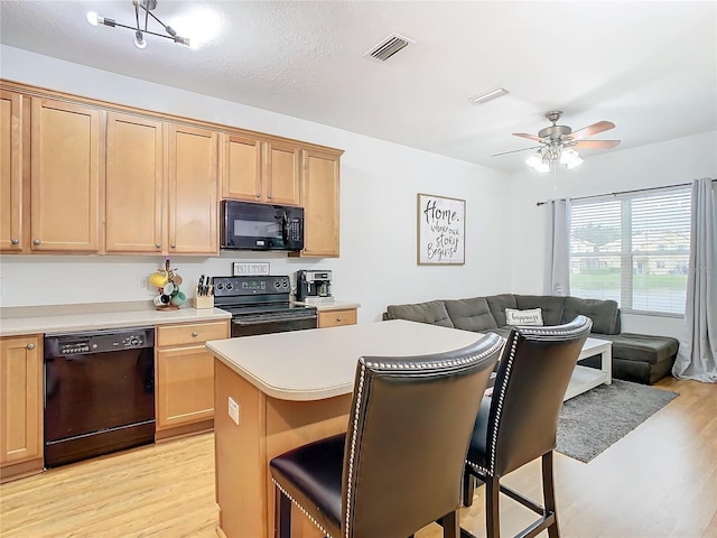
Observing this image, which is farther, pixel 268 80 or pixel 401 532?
pixel 268 80

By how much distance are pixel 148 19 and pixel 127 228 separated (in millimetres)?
1313

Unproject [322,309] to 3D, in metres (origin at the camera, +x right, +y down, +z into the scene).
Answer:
(-0.31, 0.35, 3.38)

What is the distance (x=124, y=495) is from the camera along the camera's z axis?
7.00 ft

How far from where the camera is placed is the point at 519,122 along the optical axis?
387 centimetres

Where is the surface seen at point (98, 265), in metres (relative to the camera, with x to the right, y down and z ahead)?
(-1.92, -0.03, 2.89)

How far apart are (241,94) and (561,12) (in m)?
2.39

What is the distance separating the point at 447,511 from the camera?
117 cm

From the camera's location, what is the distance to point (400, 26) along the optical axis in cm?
229

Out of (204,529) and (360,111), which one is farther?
(360,111)

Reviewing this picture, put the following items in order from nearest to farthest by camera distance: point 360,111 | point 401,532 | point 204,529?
point 401,532, point 204,529, point 360,111

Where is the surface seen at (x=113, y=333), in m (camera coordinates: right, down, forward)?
(-1.56, 0.41, 2.49)

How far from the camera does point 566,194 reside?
5.46 m

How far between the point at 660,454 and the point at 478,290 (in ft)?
10.7

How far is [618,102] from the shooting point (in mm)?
3412

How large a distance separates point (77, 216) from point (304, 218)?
5.47ft

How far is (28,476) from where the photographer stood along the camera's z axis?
7.57ft

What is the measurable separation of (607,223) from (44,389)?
5.95m

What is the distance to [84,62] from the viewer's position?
2.77 m

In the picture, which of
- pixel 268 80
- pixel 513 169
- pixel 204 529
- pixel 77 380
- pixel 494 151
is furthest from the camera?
pixel 513 169

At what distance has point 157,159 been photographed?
2.84 meters

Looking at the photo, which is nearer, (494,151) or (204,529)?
(204,529)

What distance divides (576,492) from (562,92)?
2.90 m
